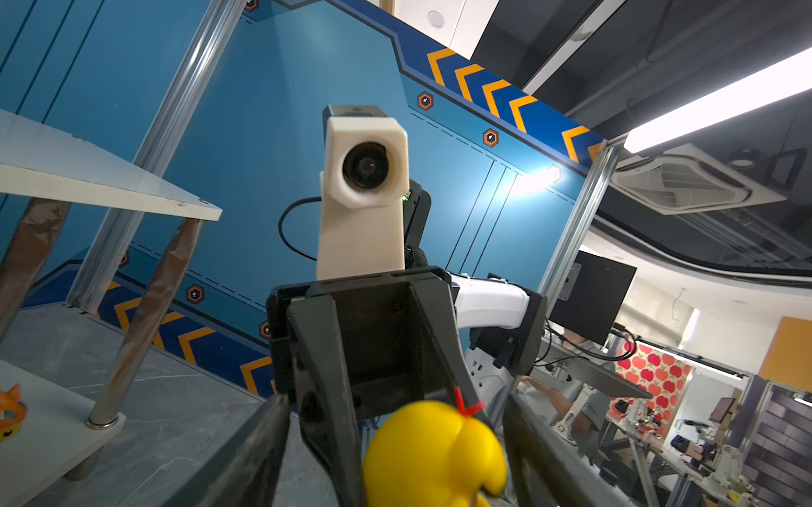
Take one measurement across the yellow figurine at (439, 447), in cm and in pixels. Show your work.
Physical size ≈ 3.3 cm
Edges: (369, 447), (501, 447)
Size in the image = 501 − 369 = 132 px
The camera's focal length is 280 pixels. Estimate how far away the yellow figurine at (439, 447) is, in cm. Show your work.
Distance from the camera = focal length × physical size / size in the image = 280 × 3.3 / 132 = 7.0 cm
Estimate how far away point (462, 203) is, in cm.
74.9
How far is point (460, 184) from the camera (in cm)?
74.9
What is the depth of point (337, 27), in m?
0.731
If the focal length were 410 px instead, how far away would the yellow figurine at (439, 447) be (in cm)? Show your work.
Distance from the camera = focal length × physical size / size in the image = 410 × 3.3 / 132 = 10.2 cm
